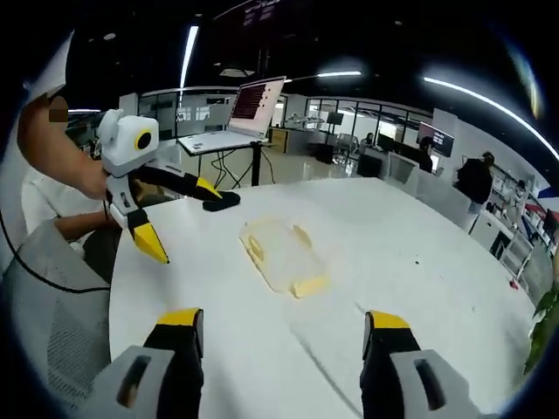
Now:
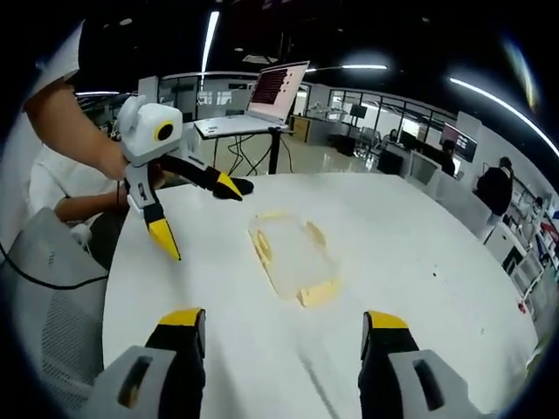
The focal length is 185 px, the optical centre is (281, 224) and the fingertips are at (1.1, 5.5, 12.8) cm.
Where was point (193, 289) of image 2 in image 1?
[191, 292]
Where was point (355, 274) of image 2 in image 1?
[342, 268]
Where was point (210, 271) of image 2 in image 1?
[207, 276]
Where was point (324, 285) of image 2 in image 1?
[314, 279]
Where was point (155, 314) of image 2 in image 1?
[154, 317]
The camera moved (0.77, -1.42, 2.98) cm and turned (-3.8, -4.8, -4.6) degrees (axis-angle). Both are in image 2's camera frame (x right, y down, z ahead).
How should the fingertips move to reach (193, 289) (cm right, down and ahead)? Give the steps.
In image 1: (191, 292)
Lens distortion: significant, but it mostly cancels in the depth
Corrected for the turn = (191, 292) rotated by (3.8, 4.8, 4.6) degrees = (207, 270)
Shift in y = 270 - 289 = -19 px
Pixels from centre = 270 - 224 = 46 px
Depth = (focal length * move down - pixels from centre * move ahead) / shift = (185 * (-1.42) - 46 * 2.98) / (-19) = (-262.7 - 137.08) / (-19) = -399.78 / (-19) = 21.0 cm
Right of the camera ~ -11.3 cm
Down from the camera ~ 8.4 cm
From the fingertips = (right, down, depth) - fingertips = (-11.3, 8.4, 21.0) - (1.1, 5.5, 12.8) = (-12.4, 2.9, 8.2) cm
Would closing now pinch that exact spot? no
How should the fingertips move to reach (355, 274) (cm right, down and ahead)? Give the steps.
In image 1: (342, 268)
Lens distortion: too large to triangulate
Estimated depth ~ 27.7 cm
Right of the camera ~ 12.3 cm
Down from the camera ~ 8.2 cm
From the fingertips = (right, down, depth) - fingertips = (12.3, 8.2, 27.7) - (1.1, 5.5, 12.8) = (11.2, 2.7, 14.9) cm
Would closing now pinch that exact spot? no
